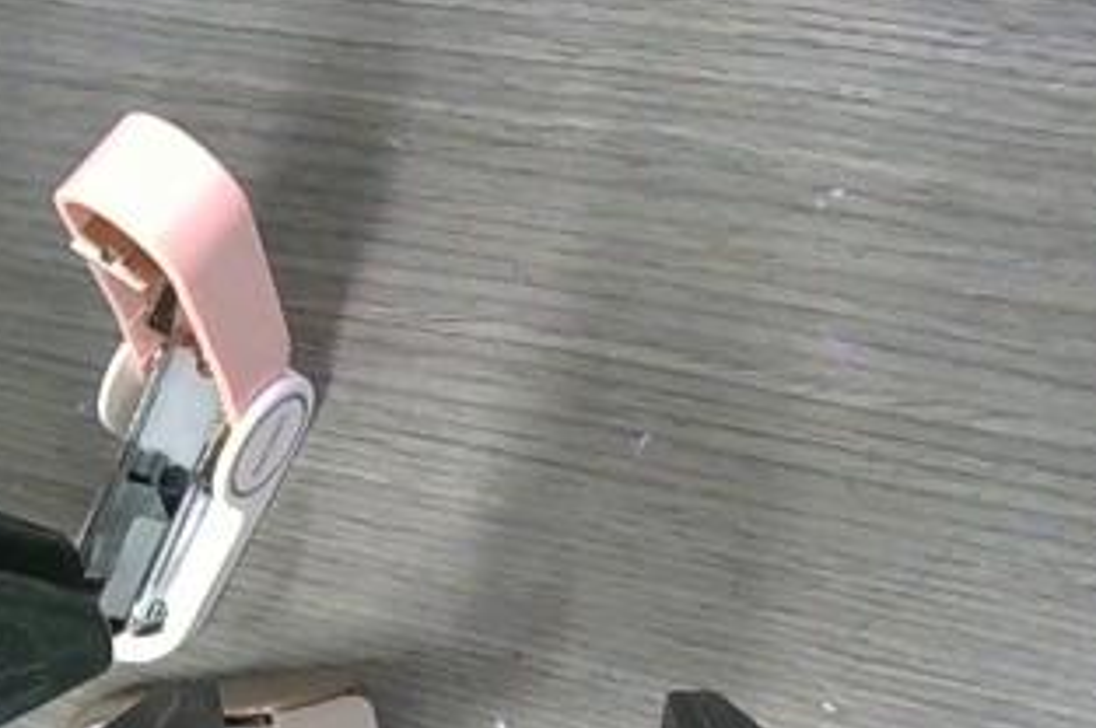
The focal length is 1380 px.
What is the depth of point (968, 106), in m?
0.21
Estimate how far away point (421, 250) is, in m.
0.24
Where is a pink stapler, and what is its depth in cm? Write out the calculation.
Pixel: (162, 558)
Edge pixels: (104, 391), (300, 376)
Size in the image = sqrt((300 - 104)**2 + (391 - 376)**2) = 197 px
True size ~ 3.4 cm
Depth = focal length * true size / size in the image = 1380 * 3.4 / 197 = 23.8 cm
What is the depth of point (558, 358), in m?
0.23
